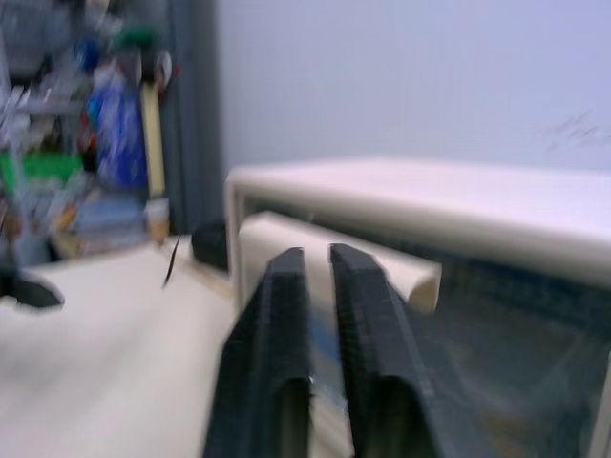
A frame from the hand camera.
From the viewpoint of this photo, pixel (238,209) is 0.29 metres away.
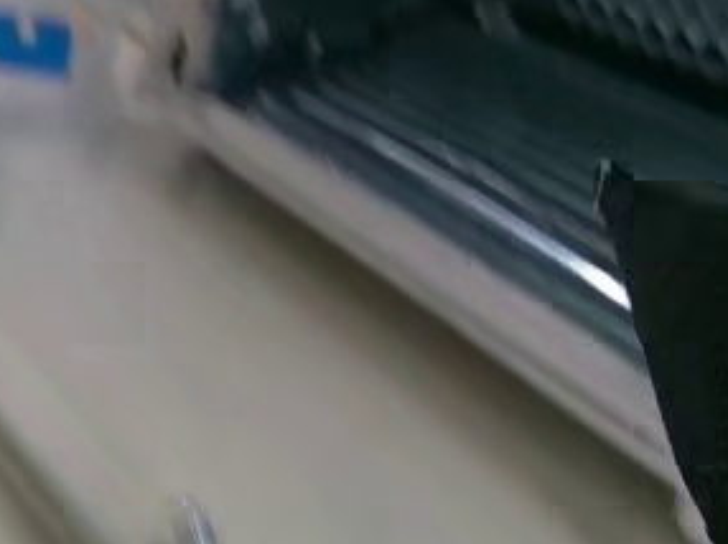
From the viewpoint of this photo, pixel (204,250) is 0.39 metres away.
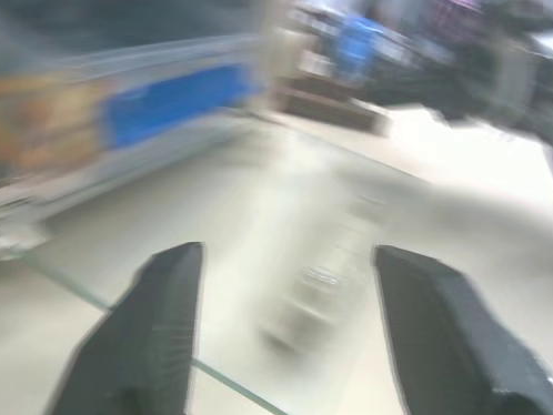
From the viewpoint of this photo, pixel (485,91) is 0.34 metres away.
